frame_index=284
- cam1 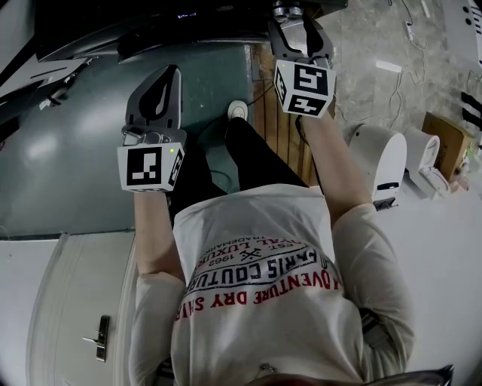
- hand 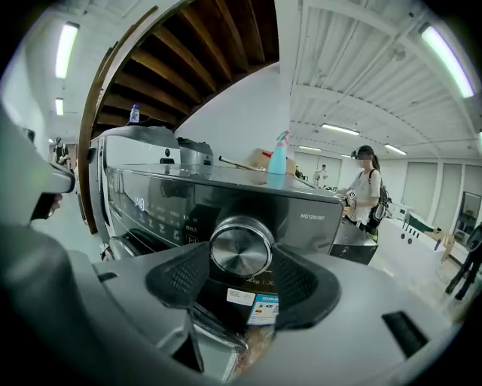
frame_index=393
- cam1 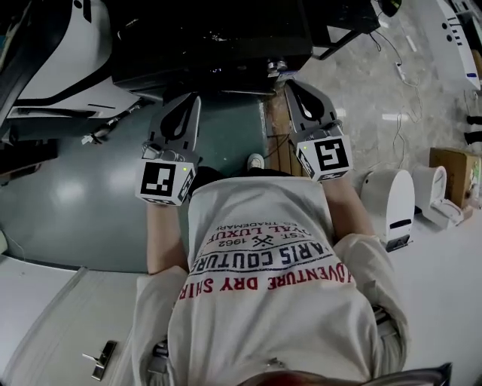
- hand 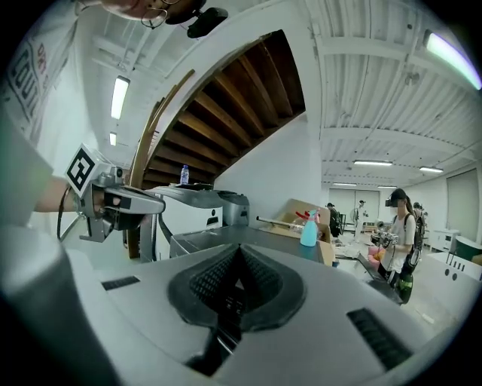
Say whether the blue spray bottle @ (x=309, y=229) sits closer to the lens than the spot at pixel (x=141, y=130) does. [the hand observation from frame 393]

yes

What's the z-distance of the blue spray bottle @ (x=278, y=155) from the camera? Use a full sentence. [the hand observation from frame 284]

The camera is separated from the blue spray bottle @ (x=278, y=155) by 48.9cm.

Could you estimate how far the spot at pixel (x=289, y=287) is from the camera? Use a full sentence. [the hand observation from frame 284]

The distance from the camera to the spot at pixel (x=289, y=287) is 6.5cm.

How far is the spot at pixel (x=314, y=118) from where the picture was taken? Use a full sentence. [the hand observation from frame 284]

The camera is separated from the spot at pixel (x=314, y=118) by 274.1cm.

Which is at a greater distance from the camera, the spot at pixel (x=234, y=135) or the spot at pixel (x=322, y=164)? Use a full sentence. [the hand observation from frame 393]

For the spot at pixel (x=234, y=135) versus the spot at pixel (x=322, y=164), the deeper object is the spot at pixel (x=322, y=164).

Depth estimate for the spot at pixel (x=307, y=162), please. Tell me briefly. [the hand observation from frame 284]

The scene depth at the spot at pixel (x=307, y=162) is 604.4cm.

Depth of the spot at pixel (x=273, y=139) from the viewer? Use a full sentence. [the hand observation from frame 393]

From the look of it, the spot at pixel (x=273, y=139) is 173.5cm from the camera.

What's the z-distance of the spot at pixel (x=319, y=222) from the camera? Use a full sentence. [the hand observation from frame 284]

From the lens, the spot at pixel (x=319, y=222) is about 10.3cm away.

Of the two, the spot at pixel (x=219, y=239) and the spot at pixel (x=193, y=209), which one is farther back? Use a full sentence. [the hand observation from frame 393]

Between the spot at pixel (x=193, y=209) and the spot at pixel (x=219, y=239), the one that lies farther from the camera is the spot at pixel (x=193, y=209).

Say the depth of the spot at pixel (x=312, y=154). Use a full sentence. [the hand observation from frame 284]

Looking through the camera, the spot at pixel (x=312, y=154) is about 584.8cm away.

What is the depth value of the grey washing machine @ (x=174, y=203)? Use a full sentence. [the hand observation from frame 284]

The grey washing machine @ (x=174, y=203) has a depth from the camera of 13.2cm.

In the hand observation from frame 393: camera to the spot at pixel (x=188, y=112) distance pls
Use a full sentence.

Seen from the camera, the spot at pixel (x=188, y=112) lies at a depth of 106.0cm.

